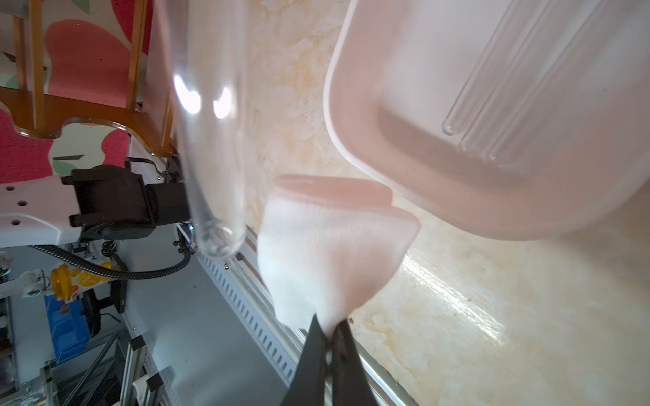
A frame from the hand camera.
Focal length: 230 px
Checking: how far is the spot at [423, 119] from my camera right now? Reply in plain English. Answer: Looks like 18.8 centimetres.
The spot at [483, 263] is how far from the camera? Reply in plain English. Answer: Maybe 17.5 centimetres.
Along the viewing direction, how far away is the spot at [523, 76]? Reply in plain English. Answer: Somewhere near 15.2 centimetres.
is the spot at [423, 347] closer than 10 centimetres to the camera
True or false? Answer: false
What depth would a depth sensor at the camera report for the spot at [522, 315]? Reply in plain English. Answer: 16.5 centimetres, roughly.
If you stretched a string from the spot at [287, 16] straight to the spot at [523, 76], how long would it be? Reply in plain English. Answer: Roughly 23.7 centimetres.
